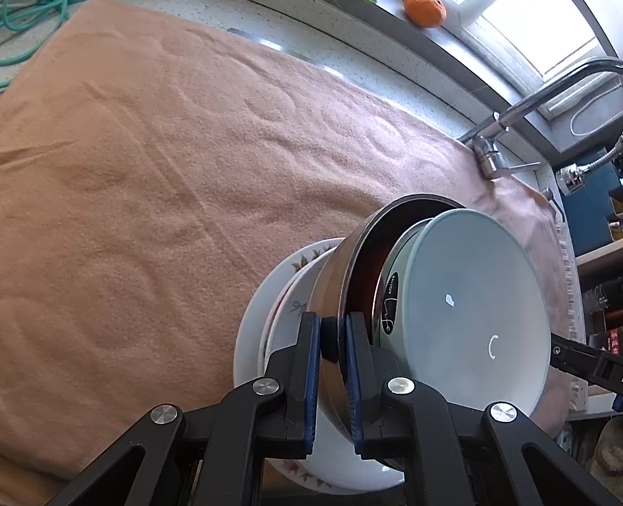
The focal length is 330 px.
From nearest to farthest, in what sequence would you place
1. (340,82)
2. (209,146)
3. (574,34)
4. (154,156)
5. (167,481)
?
1. (167,481)
2. (154,156)
3. (209,146)
4. (340,82)
5. (574,34)

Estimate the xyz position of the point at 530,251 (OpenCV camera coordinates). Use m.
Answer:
(0.355, 0.003, 0.456)

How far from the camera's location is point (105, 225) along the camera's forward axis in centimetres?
20.3

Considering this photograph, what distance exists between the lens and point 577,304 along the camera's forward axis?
512 mm

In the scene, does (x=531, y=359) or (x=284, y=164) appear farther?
(x=284, y=164)

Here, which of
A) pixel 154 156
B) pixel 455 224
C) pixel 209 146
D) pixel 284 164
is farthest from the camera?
pixel 284 164

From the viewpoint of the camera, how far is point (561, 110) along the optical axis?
0.62m

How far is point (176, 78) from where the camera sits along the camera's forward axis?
26.0 centimetres

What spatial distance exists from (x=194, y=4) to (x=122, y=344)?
43.7 centimetres

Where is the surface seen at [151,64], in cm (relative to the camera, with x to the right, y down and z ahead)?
(-15.6, -17.6, 25.2)

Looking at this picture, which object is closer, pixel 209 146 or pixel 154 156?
pixel 154 156

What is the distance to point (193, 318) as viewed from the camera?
0.21 m

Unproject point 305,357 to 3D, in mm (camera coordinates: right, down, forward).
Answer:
(-2, 30, 92)

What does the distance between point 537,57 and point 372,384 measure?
35.09 inches

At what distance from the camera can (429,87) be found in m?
0.53

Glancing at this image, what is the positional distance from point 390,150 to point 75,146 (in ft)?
1.05

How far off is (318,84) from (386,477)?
0.39m

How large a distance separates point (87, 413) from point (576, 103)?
1.03 meters

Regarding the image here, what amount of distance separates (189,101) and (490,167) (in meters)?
0.41

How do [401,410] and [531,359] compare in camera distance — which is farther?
[531,359]

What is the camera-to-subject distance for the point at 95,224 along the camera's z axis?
20.0cm

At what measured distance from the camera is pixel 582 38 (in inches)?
18.29

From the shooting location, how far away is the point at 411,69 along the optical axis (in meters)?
0.50
